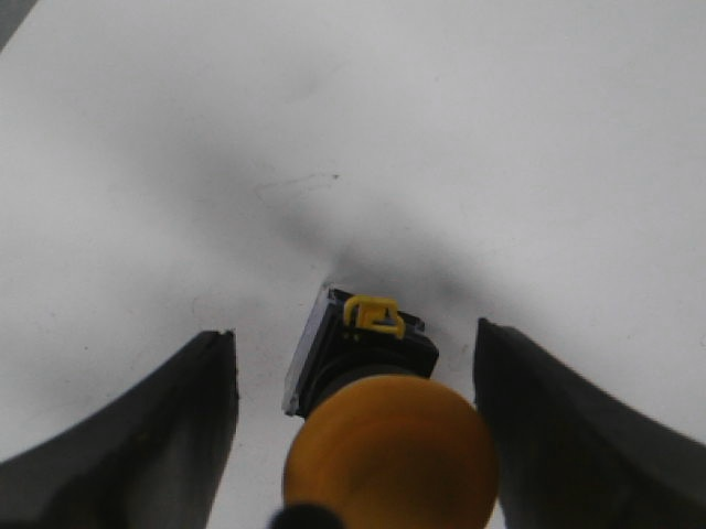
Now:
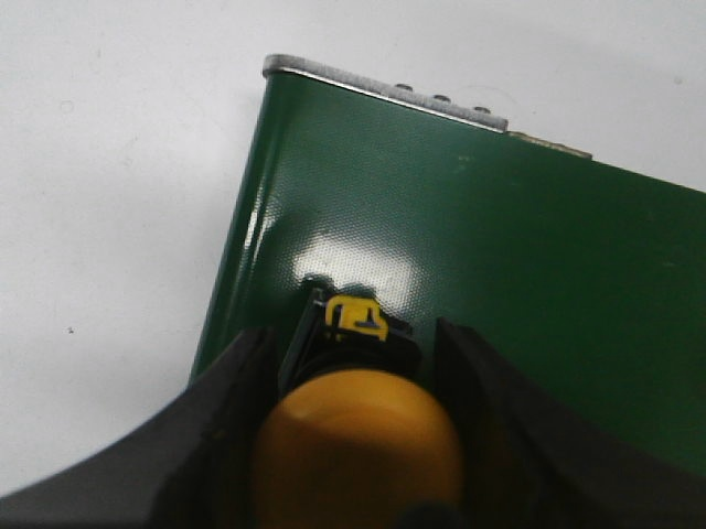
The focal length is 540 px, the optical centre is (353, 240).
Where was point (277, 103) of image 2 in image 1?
out of view
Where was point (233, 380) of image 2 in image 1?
on the gripper
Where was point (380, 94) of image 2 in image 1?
out of view
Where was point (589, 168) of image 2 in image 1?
out of view
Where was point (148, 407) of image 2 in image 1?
out of view
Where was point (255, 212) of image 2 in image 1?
out of view
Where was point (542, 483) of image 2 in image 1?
on the gripper
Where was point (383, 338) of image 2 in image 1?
moved
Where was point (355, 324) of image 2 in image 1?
moved
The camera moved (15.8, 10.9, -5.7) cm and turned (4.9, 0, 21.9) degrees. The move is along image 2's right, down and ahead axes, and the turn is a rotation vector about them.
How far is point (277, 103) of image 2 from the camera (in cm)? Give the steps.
Same point in image 1: out of view, so can't triangulate
Depth by eye: about 17.2 cm
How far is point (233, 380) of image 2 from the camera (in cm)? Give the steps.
Same point in image 1: it moves with the camera, so can't triangulate
Depth by eye: about 9.7 cm
